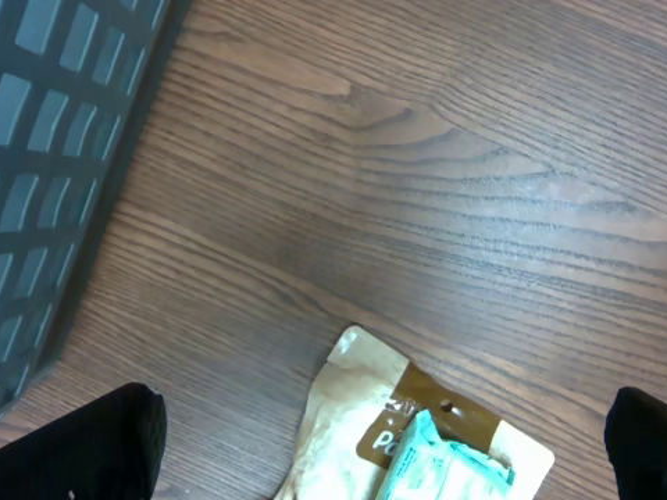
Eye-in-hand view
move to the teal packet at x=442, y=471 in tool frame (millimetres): right: 37, down: 146, forward: 99
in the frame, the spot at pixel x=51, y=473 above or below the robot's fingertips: below
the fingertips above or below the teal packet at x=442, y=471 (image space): above
